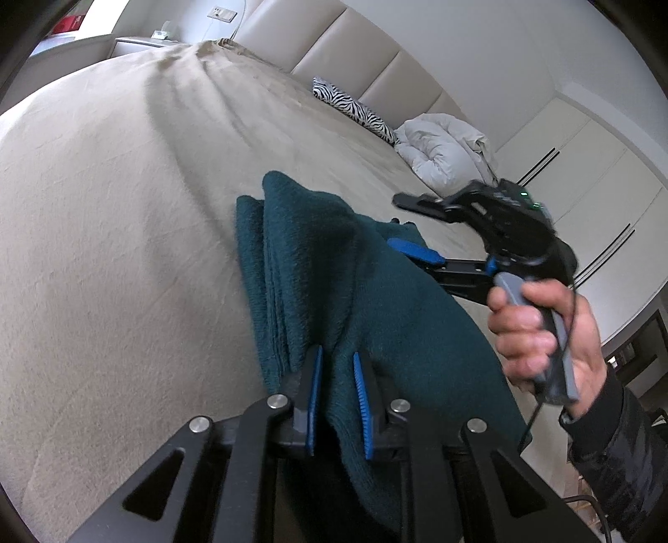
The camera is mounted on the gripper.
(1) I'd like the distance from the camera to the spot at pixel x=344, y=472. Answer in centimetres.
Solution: I'd say 8 cm.
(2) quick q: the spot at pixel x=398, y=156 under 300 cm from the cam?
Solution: Yes.
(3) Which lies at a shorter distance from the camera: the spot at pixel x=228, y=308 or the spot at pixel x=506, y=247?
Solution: Pretty sure it's the spot at pixel x=228, y=308.
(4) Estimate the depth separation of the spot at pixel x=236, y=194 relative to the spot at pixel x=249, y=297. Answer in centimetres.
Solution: It's 4 cm farther away.
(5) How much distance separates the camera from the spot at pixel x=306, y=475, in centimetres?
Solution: Depth: 8 cm.
